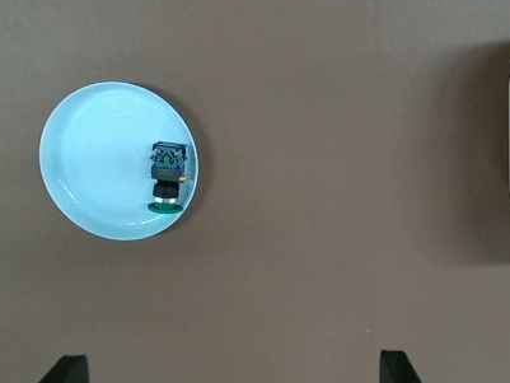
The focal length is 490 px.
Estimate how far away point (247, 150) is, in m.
0.570
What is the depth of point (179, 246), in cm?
60.3
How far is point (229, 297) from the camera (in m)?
0.613
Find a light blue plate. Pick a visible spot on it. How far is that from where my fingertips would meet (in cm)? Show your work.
Where the fingertips would meet: at (237, 361), depth ≈ 16.4 cm
Light blue plate: at (99, 136), depth ≈ 57.5 cm
Ahead = object depth - fingertip depth = 57.5 - 16.4 = 41.1 cm
Right of the fingertips ≈ -18.7 cm
Down from the fingertips ≈ -10.7 cm
Total distance = √(ahead² + right² + down²) = √(41.1² + (-18.7)² + (-10.7)²) = 46.4 cm
